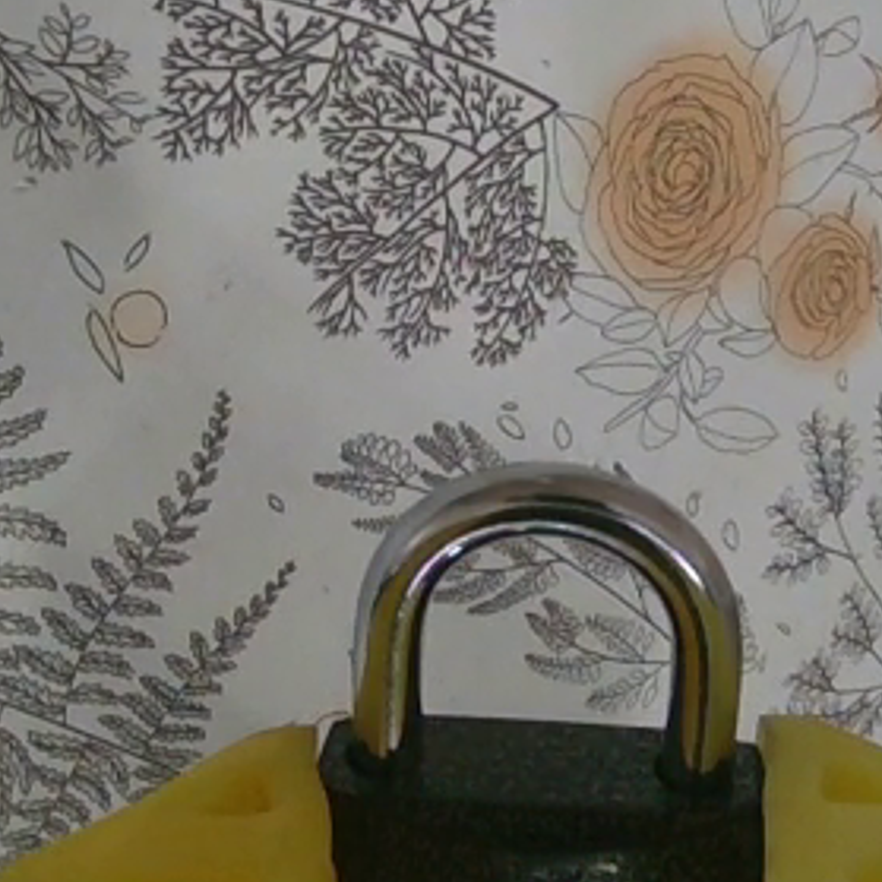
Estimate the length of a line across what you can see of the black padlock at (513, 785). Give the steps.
True span ≈ 2.9 cm
Opposite edges: (327, 785), (760, 785)
Apparent span = 760 − 327 = 433 px
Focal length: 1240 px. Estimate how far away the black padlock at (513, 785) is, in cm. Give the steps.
Distance from the camera = focal length × true span / apparent span = 1240 × 2.9 / 433 = 8.3 cm
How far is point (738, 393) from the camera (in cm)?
22.0
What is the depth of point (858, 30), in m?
0.215
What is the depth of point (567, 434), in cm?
20.0
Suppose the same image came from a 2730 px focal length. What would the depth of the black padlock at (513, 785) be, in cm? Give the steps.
Distance from the camera = focal length × true span / apparent span = 2730 × 2.9 / 433 = 18.3 cm
